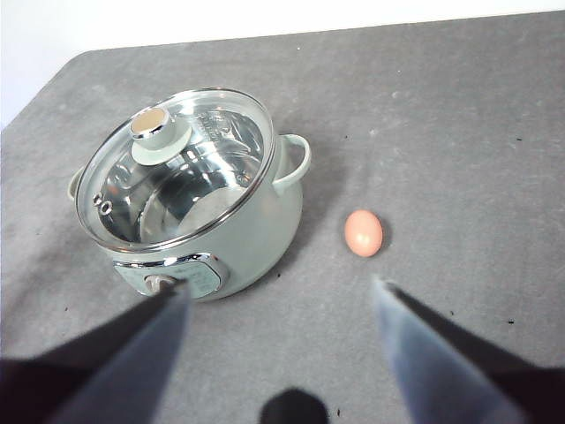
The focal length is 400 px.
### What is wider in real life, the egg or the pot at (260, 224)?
pot

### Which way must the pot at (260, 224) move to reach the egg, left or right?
right

